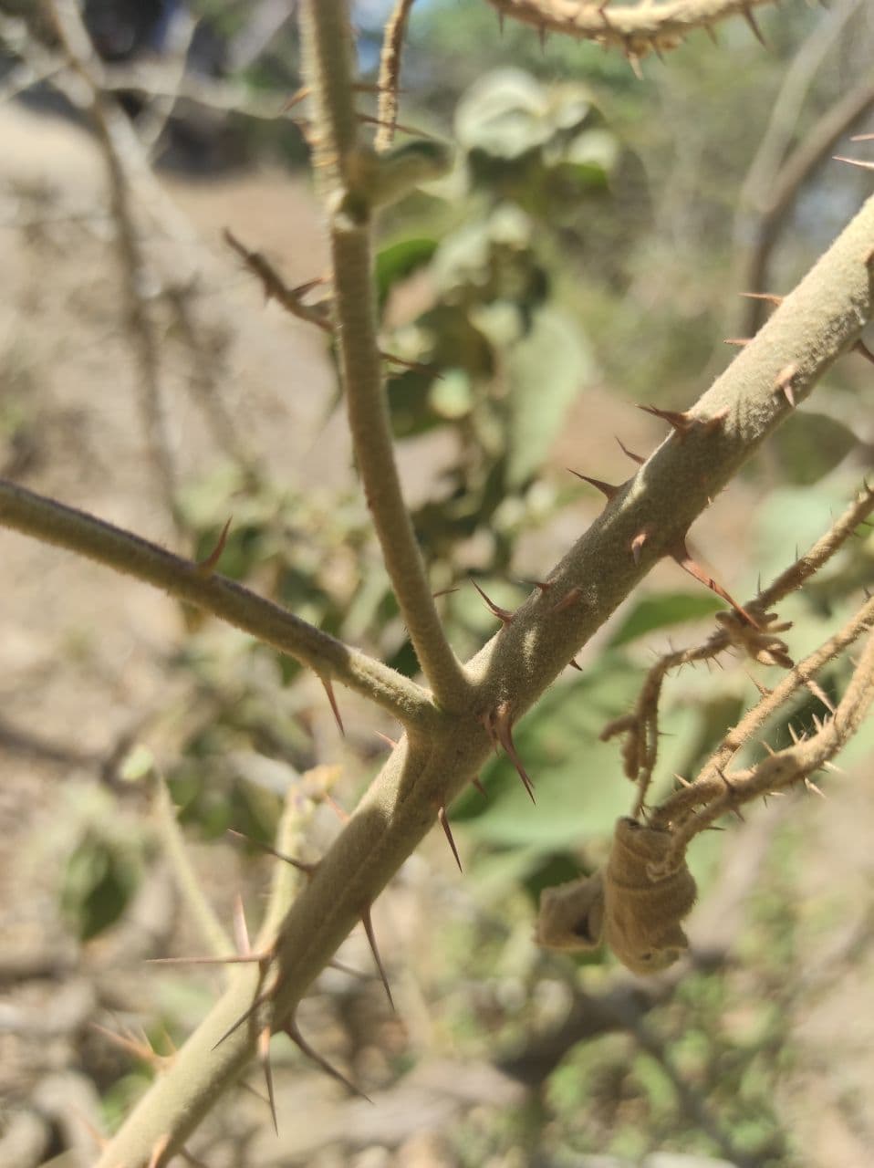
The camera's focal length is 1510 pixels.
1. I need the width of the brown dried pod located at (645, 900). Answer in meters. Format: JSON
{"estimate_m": 0.008}
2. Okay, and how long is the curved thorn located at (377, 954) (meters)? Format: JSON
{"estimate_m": 0.010}
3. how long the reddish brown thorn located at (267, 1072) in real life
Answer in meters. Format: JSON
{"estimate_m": 0.011}
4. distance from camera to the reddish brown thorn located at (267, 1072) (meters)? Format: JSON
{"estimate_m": 0.151}
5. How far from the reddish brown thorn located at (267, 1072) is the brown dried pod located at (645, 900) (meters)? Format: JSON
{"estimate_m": 0.043}
